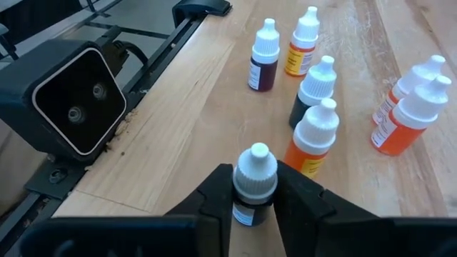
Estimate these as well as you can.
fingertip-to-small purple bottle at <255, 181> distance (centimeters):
3.0
